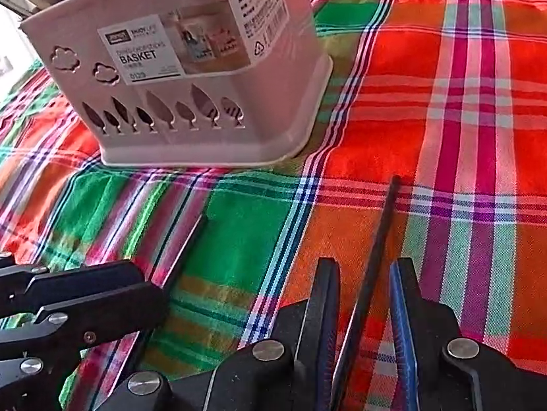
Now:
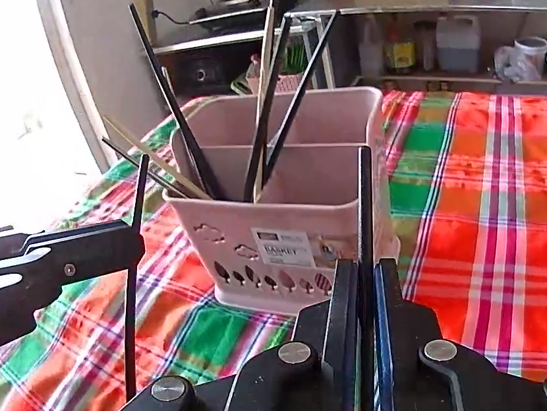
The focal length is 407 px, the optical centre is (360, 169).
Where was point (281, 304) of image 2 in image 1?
[166, 150]
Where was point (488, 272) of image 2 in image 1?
[456, 87]
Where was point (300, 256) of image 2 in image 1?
[162, 60]
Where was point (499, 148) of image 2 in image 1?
out of view
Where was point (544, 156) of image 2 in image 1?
out of view
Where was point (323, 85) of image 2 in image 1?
out of view
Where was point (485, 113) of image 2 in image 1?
out of view
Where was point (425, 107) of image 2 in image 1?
out of view
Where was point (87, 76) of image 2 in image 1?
out of view
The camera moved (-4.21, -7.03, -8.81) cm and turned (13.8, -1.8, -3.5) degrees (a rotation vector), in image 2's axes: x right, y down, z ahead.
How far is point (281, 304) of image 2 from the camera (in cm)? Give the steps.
Same point in image 1: (166, 150)
Lens distortion: too large to triangulate
Estimated depth ≈ 29.7 cm
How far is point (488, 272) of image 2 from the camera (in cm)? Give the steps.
Same point in image 1: (456, 87)
Lens distortion: too large to triangulate
Estimated depth ≈ 30.3 cm
